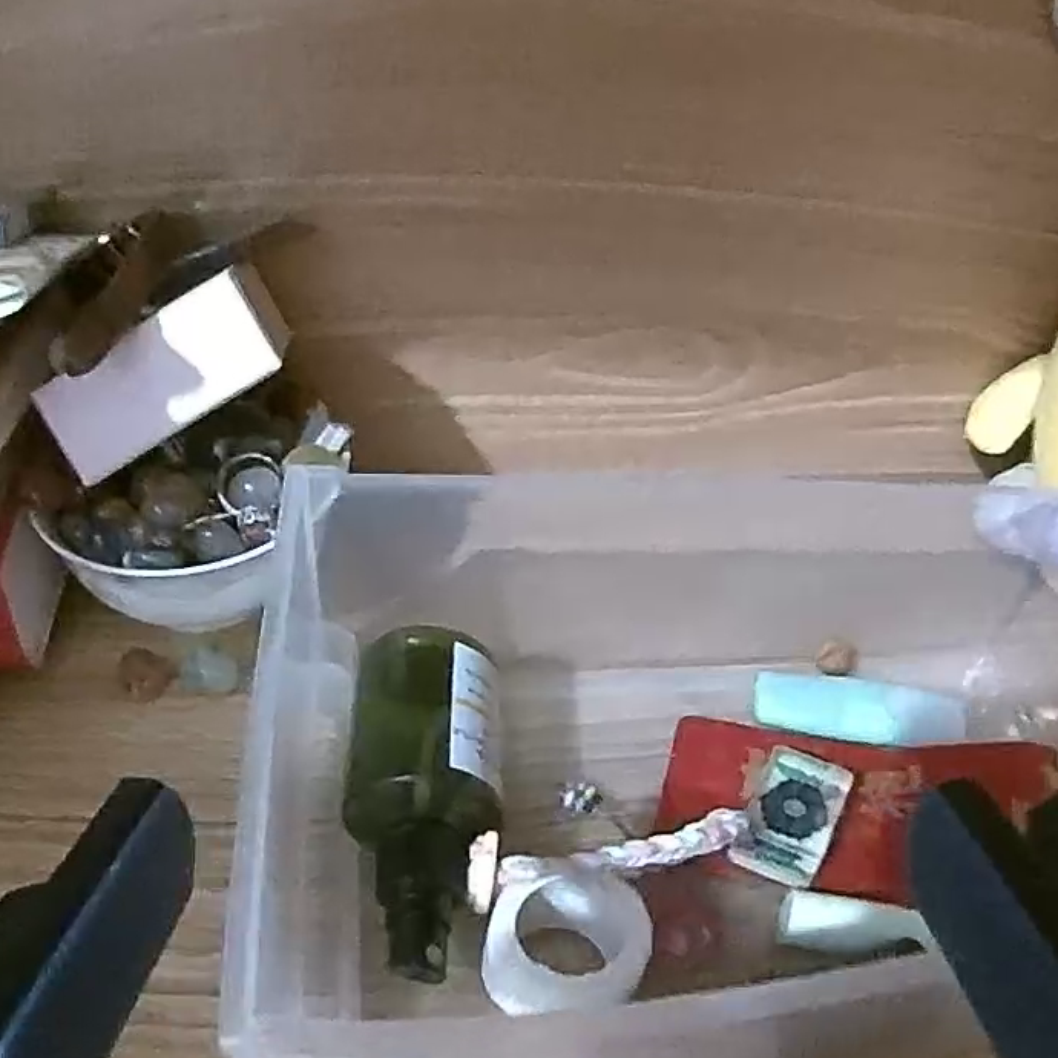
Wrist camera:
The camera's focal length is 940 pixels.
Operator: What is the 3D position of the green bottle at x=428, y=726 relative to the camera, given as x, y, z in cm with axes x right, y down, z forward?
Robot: (-3.0, 4.8, 22.5)
